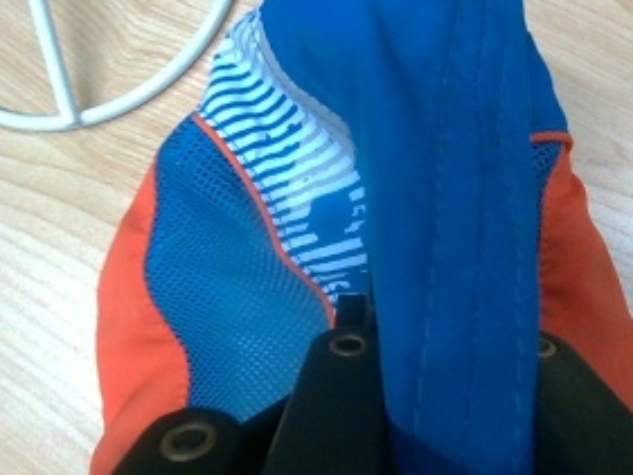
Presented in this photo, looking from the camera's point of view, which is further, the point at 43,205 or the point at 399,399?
the point at 43,205

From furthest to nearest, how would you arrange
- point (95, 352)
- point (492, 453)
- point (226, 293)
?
point (95, 352) > point (226, 293) > point (492, 453)

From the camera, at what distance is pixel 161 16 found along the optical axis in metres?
0.193

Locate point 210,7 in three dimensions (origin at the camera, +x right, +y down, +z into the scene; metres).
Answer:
(-0.039, -0.086, 0.189)

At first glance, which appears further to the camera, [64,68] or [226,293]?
[64,68]

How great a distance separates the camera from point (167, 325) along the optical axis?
13.8 cm

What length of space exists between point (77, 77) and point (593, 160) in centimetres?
18.9

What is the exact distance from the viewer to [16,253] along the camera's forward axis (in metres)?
0.187

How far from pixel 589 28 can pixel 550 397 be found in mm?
149

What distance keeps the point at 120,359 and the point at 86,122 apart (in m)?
0.090

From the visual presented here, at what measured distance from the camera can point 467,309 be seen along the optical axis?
0.229 feet

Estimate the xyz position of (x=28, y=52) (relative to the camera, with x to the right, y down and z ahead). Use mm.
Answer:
(-111, -71, 201)

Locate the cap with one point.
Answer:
[451,203]

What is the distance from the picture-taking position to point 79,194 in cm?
18.6

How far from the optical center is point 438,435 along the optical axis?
0.212 ft

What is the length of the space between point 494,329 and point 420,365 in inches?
0.47

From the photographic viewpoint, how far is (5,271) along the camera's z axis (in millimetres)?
187

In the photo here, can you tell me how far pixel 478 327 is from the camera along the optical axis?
2.70 inches
